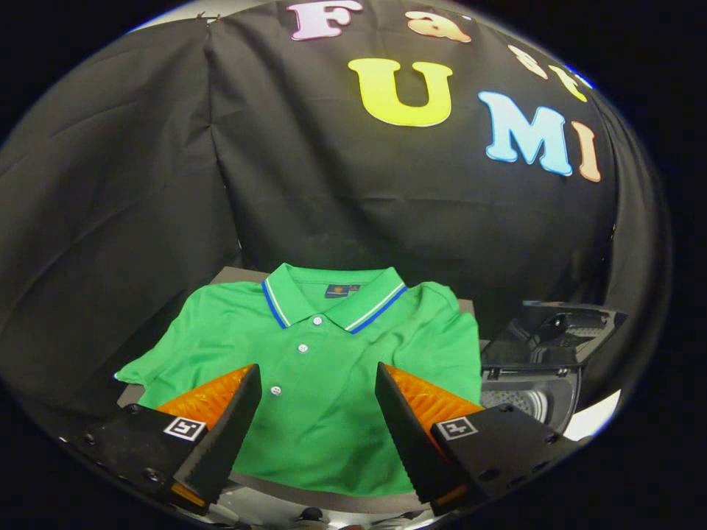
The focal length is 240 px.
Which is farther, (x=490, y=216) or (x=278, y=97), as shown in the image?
(x=490, y=216)

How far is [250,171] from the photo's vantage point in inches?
27.56

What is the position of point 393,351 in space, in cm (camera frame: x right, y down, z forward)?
(4.1, 9.5, 21.4)

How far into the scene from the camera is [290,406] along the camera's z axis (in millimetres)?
153

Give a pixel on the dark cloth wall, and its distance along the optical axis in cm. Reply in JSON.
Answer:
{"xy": [140, 184], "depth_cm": 40.8}

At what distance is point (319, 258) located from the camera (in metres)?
0.923

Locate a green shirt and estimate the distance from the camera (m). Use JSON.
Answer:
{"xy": [317, 367], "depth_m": 0.193}

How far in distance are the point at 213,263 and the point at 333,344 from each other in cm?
69.9

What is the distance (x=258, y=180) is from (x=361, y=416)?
81.6 centimetres

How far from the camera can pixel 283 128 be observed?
24.11 inches

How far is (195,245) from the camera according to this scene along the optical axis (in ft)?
2.117

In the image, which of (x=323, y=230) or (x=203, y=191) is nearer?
(x=203, y=191)

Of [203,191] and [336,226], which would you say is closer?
[203,191]

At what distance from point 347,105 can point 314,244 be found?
23.17 inches

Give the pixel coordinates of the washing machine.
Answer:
(539, 375)

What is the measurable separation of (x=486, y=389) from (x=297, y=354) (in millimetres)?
397

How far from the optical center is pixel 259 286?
0.956 feet

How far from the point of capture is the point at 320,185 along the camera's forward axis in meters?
0.754

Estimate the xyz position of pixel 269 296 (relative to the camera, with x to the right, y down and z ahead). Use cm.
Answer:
(-10.0, 4.3, 26.9)

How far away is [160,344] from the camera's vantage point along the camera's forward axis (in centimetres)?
19.6
